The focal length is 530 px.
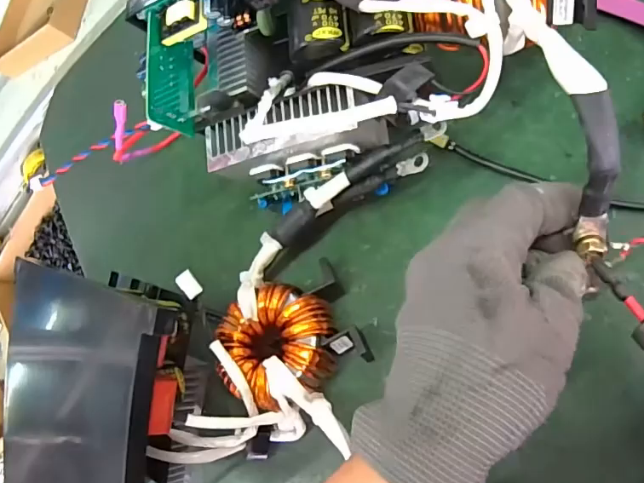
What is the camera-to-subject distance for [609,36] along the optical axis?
0.28 metres

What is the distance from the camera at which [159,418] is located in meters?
0.23

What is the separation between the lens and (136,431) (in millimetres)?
218

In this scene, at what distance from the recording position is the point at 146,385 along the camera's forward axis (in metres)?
0.22

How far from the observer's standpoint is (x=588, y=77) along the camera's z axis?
175 millimetres

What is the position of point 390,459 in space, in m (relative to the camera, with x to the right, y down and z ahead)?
(0.021, 0.070, 0.159)

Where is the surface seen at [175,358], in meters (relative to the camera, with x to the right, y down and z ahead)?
(-0.088, 0.064, 0.294)

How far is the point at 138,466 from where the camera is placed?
0.22m

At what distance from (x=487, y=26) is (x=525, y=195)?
0.260 ft

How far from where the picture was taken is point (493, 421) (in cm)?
15.6

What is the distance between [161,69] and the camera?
0.27 meters

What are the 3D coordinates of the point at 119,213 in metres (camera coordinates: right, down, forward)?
(-0.170, -0.028, 0.416)

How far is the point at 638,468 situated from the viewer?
23.2 centimetres
